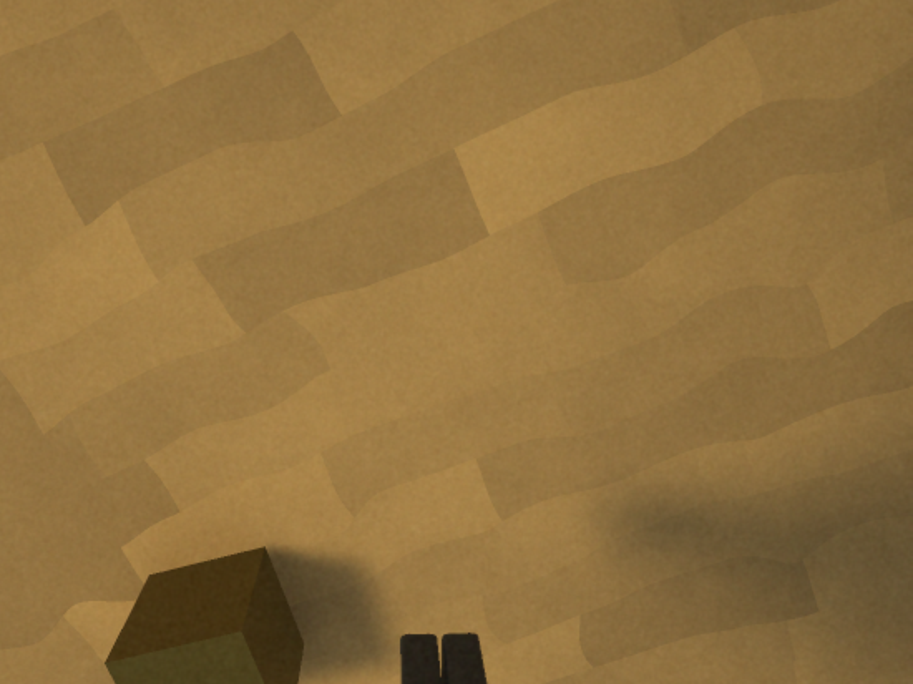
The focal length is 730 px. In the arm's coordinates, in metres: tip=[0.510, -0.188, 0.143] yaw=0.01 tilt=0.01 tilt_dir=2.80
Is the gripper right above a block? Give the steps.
Block: pixel (209, 659)
Going straight down, the gripper lands at: (423, 487)
Error right in the picture ~ -0.058 m
Error up in the picture ~ -0.028 m
Picture right, in the arm's axes = (cos(yaw), sin(yaw)) = (cos(0.01), sin(0.01)) = (1.000, 0.010)
Picture up, in the arm's axes = (-sin(yaw), cos(yaw)) = (-0.010, 1.000)
Move = error right * picture right + error up * picture up = -0.058 * (1.000, 0.010) + (-0.028) * (-0.010, 1.000) = (-0.058, -0.029) m
Goal = tip + move = (0.510, -0.188) + (-0.058, -0.029) = (0.452, -0.217) m
Length of the move = sqrt((-0.058)**2 + (-0.029)**2) = 0.065 m
Lined up (within 0.02 m)? 0.065 >= 0.02, so no
